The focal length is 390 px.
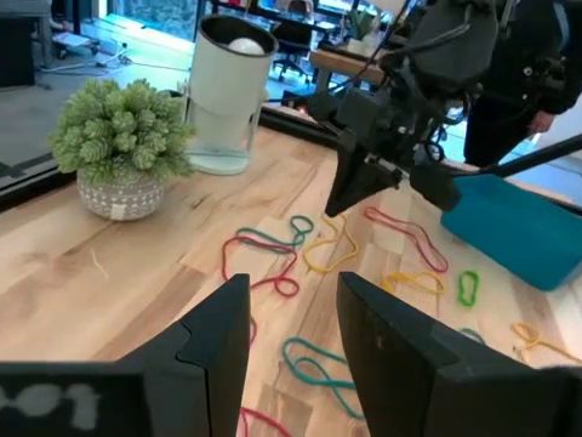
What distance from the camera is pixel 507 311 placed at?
1.487 ft

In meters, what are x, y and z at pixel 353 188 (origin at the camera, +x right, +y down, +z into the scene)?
(0.066, -0.032, 0.429)

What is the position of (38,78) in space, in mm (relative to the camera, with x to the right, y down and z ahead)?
(-2122, -1178, 3135)

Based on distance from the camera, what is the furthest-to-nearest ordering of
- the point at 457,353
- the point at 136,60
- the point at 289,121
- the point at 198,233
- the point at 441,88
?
the point at 136,60, the point at 289,121, the point at 198,233, the point at 441,88, the point at 457,353

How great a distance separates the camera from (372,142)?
0.37m

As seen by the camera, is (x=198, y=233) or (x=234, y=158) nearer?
(x=198, y=233)

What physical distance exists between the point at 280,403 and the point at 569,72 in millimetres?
2246

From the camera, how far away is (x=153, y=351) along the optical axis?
62 millimetres

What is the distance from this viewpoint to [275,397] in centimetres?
28.7

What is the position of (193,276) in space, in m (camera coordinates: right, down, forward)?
(-0.095, 0.056, 0.376)

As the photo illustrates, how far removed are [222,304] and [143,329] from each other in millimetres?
257

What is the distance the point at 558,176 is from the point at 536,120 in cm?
186.1

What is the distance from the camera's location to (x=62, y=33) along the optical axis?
152.15 inches

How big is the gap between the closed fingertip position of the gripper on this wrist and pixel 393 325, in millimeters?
39

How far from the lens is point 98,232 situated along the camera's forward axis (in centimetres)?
39.5

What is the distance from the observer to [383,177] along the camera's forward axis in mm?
413

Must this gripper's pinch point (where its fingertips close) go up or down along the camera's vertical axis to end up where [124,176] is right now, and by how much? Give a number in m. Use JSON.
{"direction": "up", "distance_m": 0.060}

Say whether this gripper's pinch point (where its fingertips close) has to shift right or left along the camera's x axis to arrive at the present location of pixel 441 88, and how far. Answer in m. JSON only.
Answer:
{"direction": "right", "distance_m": 0.126}

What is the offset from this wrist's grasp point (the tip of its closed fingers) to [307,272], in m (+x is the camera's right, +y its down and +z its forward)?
(0.015, 0.038, 0.315)

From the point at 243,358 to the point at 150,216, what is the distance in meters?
0.39

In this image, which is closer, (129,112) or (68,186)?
(129,112)

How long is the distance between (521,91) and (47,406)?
2151 mm

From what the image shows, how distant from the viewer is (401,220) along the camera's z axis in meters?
0.58

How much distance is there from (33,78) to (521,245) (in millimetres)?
3621

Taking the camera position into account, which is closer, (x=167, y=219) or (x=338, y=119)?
(x=338, y=119)

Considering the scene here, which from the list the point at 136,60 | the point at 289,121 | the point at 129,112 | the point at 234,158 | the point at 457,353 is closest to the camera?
the point at 457,353

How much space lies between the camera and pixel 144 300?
1.094ft
